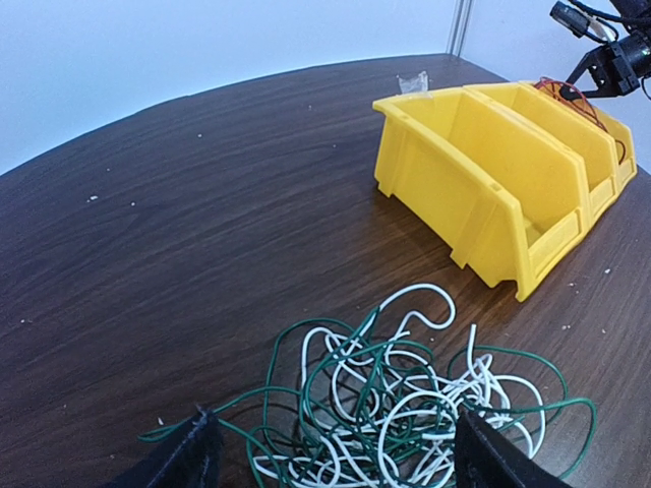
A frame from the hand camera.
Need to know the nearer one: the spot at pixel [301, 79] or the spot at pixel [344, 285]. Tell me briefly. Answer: That would be the spot at pixel [344, 285].
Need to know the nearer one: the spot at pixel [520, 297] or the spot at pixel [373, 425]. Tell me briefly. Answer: That would be the spot at pixel [373, 425].
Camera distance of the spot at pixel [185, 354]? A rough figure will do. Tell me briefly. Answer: I'd say 0.19 meters.
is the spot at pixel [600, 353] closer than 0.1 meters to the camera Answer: no
